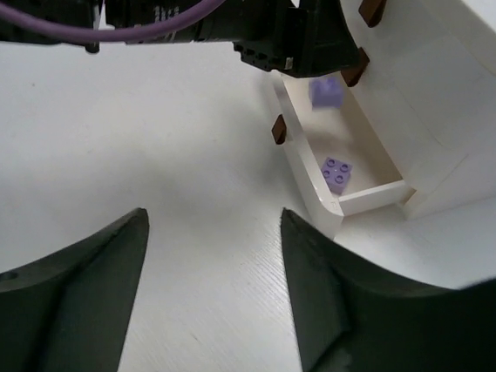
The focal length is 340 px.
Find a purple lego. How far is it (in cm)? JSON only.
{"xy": [326, 89], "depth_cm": 37.7}
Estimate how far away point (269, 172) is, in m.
0.446
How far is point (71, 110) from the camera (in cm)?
54.8
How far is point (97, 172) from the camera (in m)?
0.484
